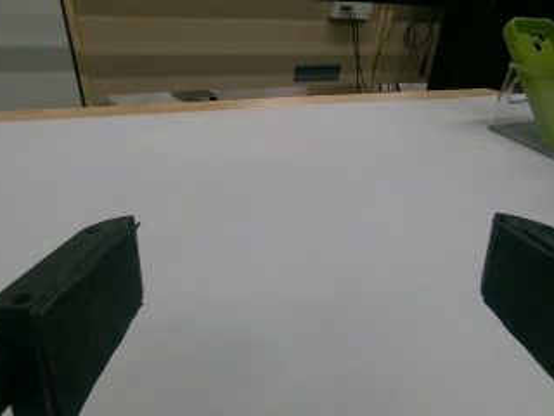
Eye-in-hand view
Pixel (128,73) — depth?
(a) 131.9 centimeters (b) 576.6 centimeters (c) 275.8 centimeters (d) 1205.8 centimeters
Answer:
a
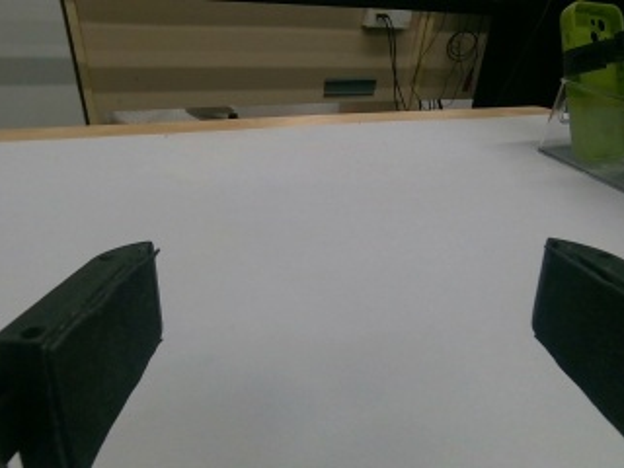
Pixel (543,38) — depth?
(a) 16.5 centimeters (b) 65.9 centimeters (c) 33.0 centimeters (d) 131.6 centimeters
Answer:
d
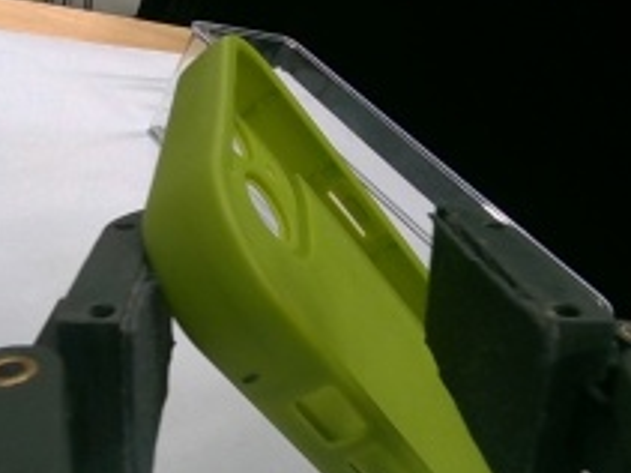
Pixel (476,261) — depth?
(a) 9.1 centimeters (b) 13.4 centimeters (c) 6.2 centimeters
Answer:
a
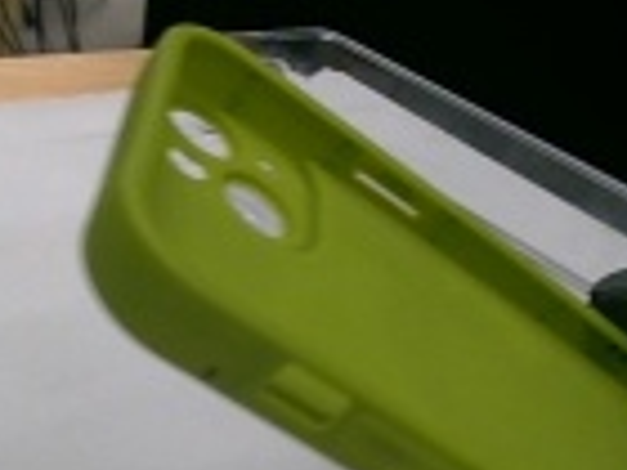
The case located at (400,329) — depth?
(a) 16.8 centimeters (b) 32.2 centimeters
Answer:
a
